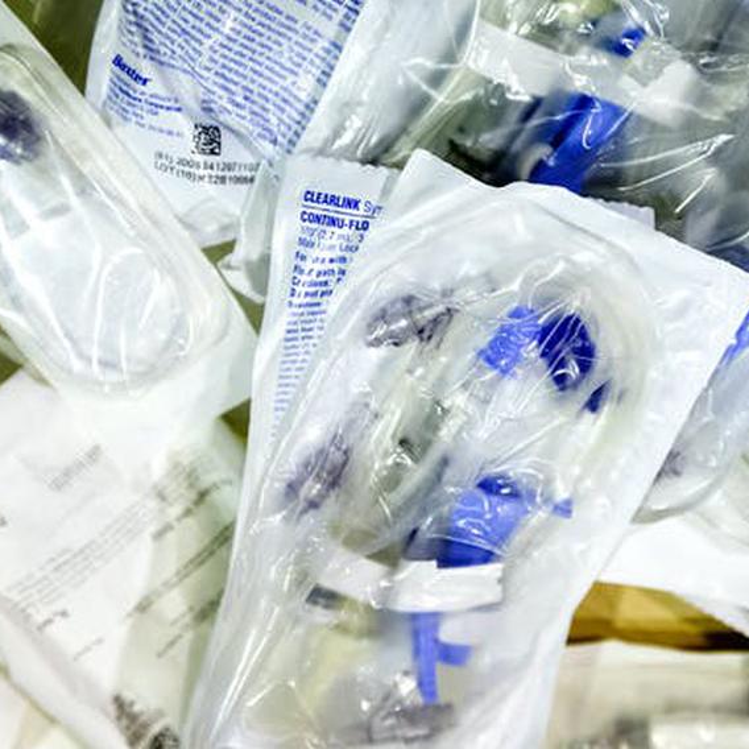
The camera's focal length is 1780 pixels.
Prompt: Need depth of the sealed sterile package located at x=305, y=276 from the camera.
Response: Somewhere near 50.2 cm.

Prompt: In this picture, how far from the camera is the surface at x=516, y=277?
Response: Depth: 48.9 cm.

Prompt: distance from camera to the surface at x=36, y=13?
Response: The surface at x=36, y=13 sits about 53.6 cm away.

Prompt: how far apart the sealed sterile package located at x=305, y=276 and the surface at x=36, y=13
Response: It comes to 12.2 cm.

